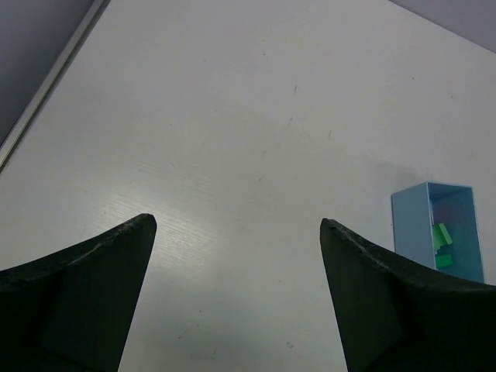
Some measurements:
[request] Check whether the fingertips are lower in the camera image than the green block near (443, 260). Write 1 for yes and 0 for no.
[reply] 0.
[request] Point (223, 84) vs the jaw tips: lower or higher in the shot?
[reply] Point (223, 84) is higher in the shot.
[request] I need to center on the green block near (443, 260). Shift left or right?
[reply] With the gripper as reference, the green block near (443, 260) sits to the right.
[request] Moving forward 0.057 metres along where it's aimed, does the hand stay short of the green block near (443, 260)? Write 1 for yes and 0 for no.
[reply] 1
